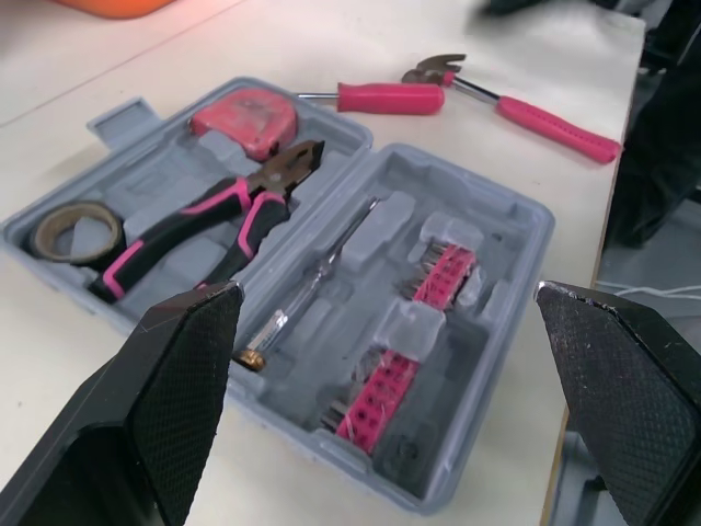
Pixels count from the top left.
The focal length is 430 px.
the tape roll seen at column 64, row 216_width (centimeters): 4
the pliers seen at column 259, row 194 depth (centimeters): 25
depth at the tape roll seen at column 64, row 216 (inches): 9
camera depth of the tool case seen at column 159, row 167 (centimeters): 26
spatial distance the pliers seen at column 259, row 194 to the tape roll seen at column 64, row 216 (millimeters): 103
